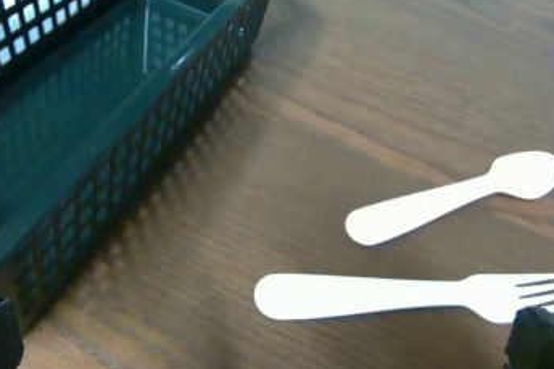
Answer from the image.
Compute the depth of the white utensil @ x=524, y=176 in camera coordinates. Use cm.
Its depth is about 33.6 cm.
Measure the sideways offset of the white utensil @ x=524, y=176 from the jaws. Use cm.
17.0 cm to the right or so.
What lateral offset separates the fork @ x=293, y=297 from the gripper's fingertips? Use cm.
It's 1.6 cm to the right.
How far in front of the end effector tip, along its axis, is the fork? Use cm.
Still 12.6 cm.
